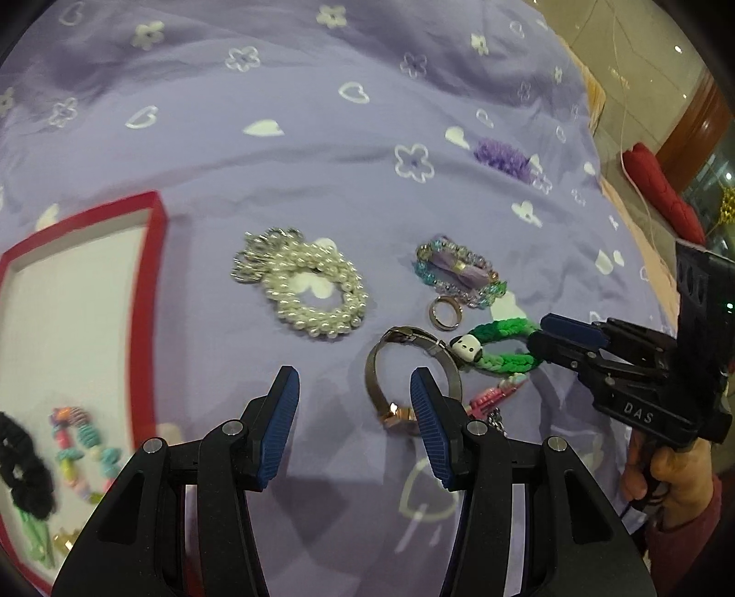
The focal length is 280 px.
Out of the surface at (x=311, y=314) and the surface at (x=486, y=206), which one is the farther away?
The more distant is the surface at (x=486, y=206).

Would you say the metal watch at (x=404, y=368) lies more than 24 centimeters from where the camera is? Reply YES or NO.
NO

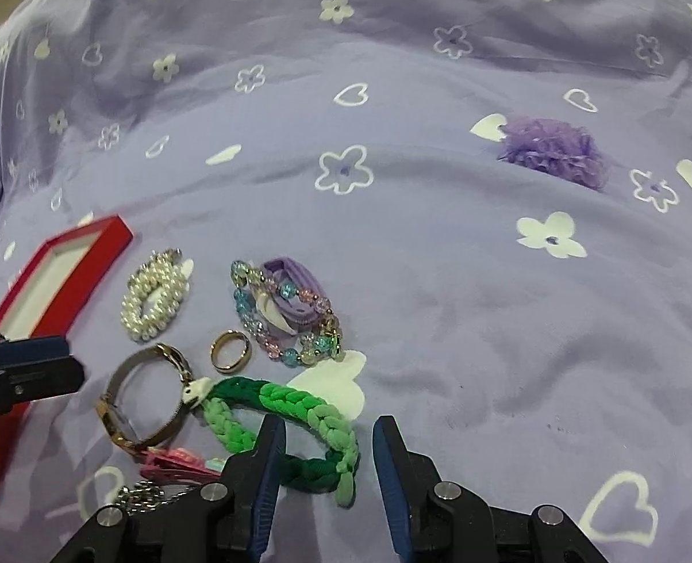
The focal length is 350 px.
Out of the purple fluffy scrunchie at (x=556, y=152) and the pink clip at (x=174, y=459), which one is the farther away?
The more distant is the purple fluffy scrunchie.

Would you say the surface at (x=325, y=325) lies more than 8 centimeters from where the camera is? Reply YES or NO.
YES

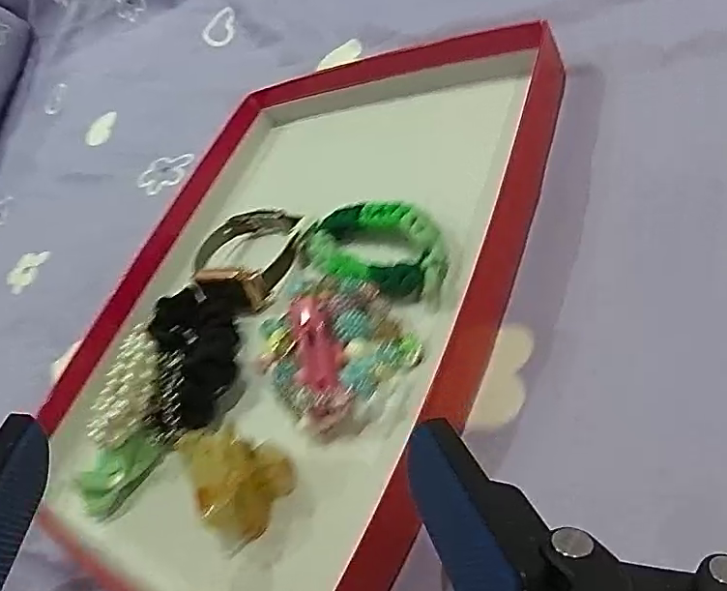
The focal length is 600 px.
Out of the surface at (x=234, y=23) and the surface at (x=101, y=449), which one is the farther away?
The more distant is the surface at (x=234, y=23).

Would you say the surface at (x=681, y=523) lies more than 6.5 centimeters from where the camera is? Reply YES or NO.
YES

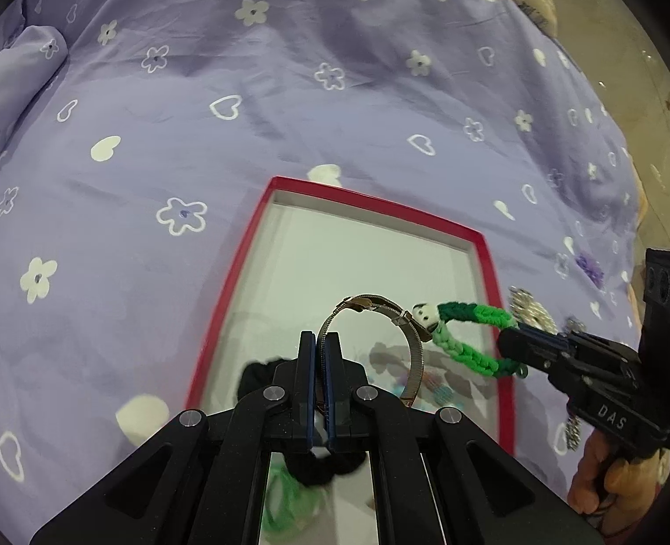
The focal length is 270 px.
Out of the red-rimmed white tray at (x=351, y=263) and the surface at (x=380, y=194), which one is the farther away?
The more distant is the surface at (x=380, y=194).

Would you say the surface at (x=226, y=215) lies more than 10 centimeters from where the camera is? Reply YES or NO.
YES

